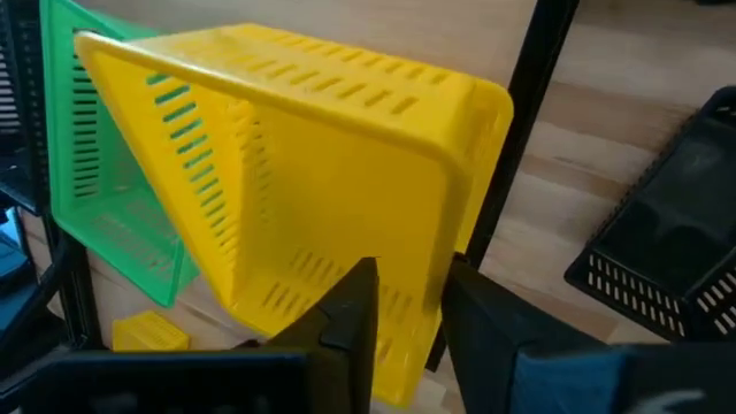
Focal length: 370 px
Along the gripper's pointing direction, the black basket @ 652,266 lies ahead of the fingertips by 16.5 centimeters.
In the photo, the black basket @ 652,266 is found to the right of the gripper.
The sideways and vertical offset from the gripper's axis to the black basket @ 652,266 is 21.1 centimeters right and 9.1 centimeters down.
